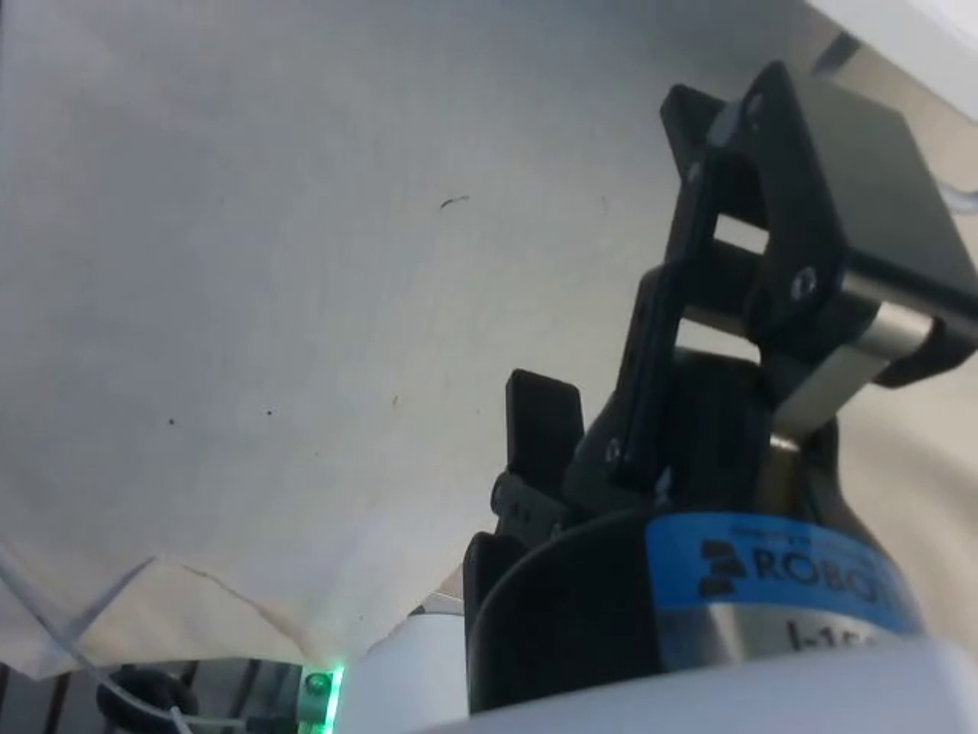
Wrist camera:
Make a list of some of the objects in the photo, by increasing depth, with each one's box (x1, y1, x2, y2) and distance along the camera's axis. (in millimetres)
- white plastic object: [333, 615, 468, 734]; 573 mm
- black round object: [96, 668, 199, 734]; 658 mm

